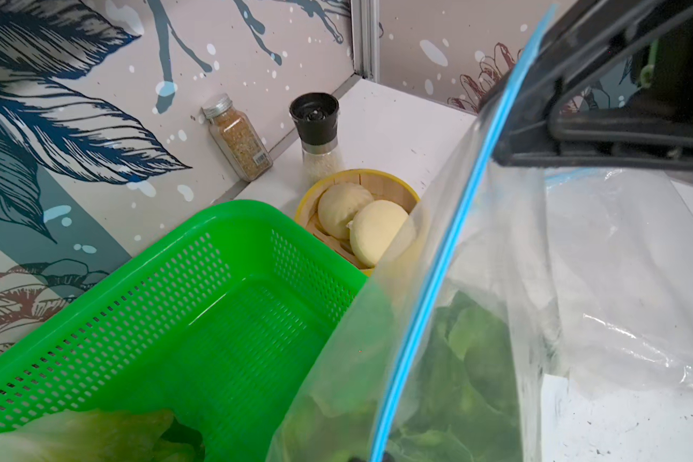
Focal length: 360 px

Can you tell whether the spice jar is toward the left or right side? left
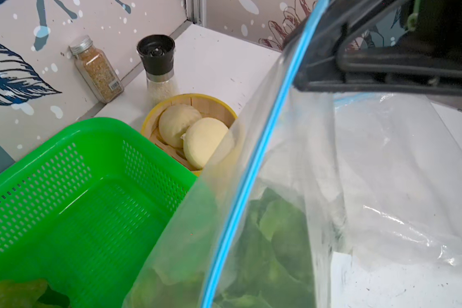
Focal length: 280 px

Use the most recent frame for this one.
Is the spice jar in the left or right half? left
